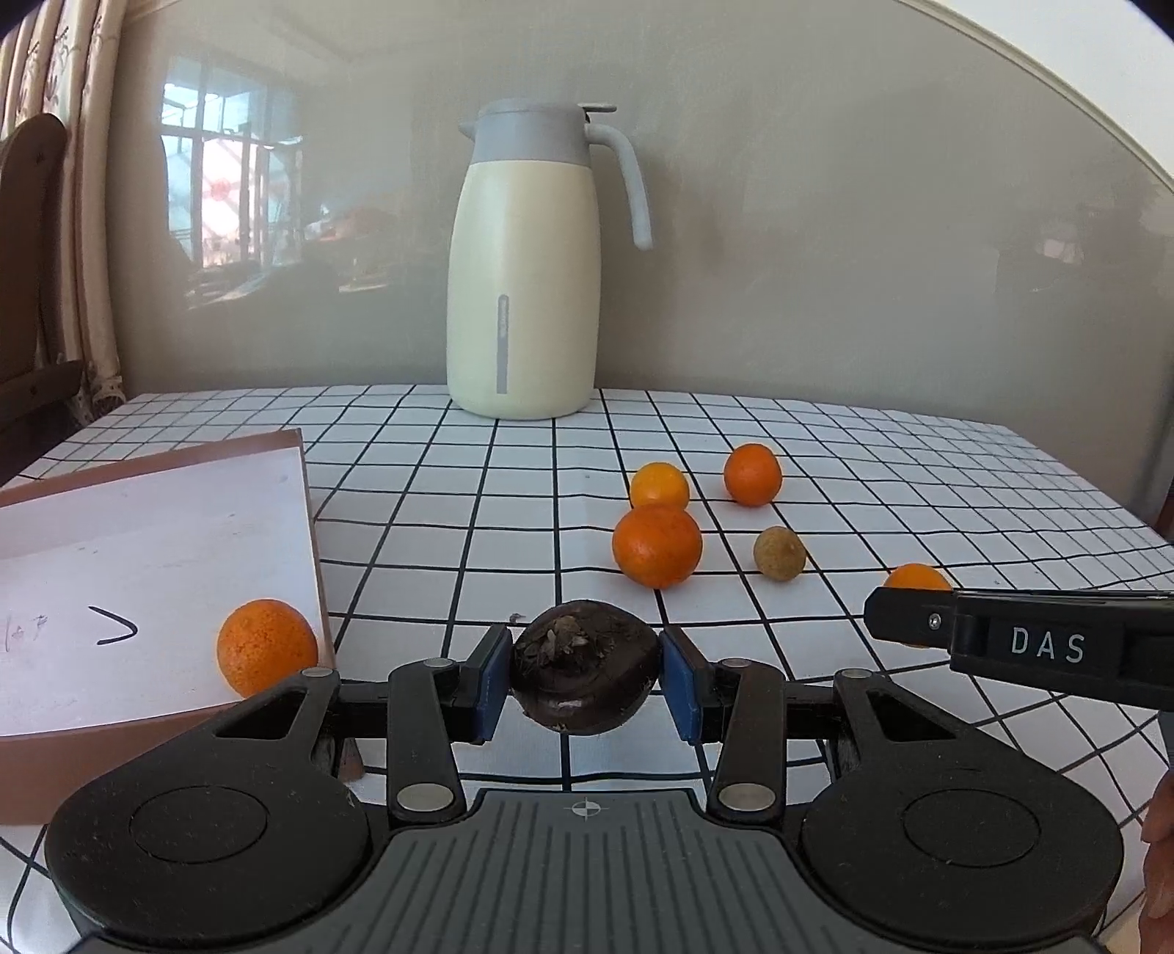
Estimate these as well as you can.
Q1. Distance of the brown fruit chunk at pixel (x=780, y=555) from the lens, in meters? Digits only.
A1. 0.256

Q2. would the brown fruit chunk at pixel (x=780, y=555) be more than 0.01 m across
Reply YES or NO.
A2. YES.

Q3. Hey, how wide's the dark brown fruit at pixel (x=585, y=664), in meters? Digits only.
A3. 0.034

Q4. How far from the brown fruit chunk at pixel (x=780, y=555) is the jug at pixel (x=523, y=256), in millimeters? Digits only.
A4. 285

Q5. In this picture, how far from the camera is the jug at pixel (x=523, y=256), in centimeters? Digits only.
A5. 38.2

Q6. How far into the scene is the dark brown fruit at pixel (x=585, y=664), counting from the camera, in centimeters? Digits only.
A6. 12.7

